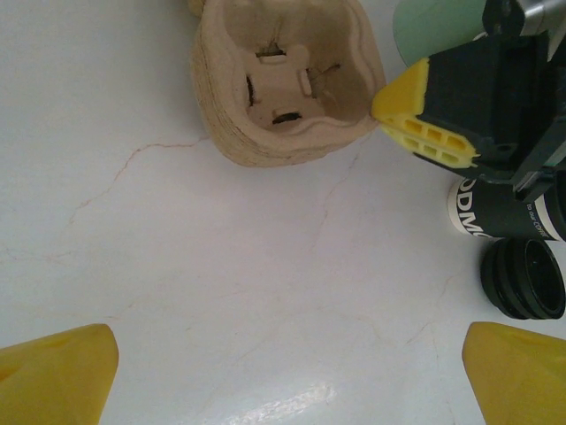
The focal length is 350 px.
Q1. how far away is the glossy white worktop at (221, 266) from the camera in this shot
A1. about 25.8 cm

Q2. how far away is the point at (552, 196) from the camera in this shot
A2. about 27.4 cm

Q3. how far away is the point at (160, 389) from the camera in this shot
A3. about 23.1 cm

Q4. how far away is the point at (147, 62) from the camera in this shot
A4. about 24.9 cm

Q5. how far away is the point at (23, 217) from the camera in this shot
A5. about 20.7 cm

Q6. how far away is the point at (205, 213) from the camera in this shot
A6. about 25.7 cm

